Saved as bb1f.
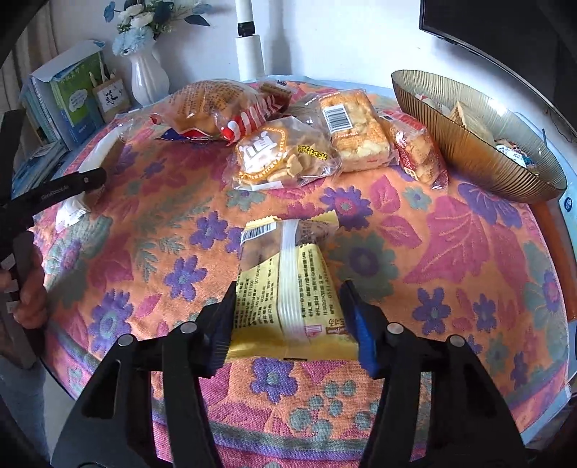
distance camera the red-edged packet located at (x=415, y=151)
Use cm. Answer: 14.7
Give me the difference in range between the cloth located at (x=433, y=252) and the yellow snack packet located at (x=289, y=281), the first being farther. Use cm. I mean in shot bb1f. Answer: 4.0
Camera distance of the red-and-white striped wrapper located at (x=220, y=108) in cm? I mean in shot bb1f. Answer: 15.9
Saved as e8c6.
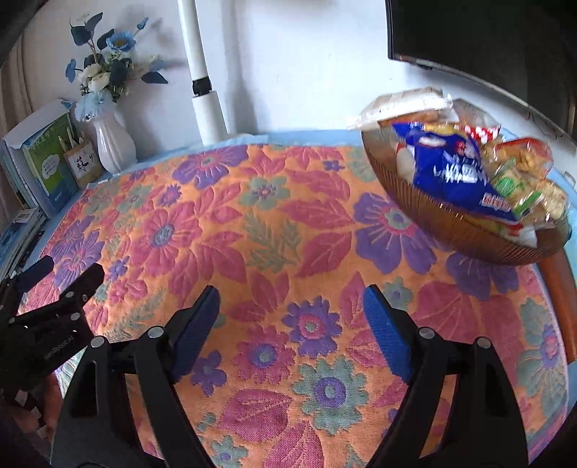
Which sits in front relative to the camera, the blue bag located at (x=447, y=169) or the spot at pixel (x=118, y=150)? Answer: blue bag located at (x=447, y=169)
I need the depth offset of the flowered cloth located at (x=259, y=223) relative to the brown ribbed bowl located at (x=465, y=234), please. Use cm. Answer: 11.3
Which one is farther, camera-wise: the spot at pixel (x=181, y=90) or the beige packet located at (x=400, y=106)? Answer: spot at pixel (x=181, y=90)
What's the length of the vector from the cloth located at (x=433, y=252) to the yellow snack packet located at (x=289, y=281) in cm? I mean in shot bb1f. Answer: 11.3
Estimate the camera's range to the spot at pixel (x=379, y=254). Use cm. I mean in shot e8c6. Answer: 18.0
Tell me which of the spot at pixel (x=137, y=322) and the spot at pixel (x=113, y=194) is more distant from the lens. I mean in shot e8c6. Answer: spot at pixel (x=113, y=194)
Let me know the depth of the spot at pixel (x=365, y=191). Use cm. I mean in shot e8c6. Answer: 24.2
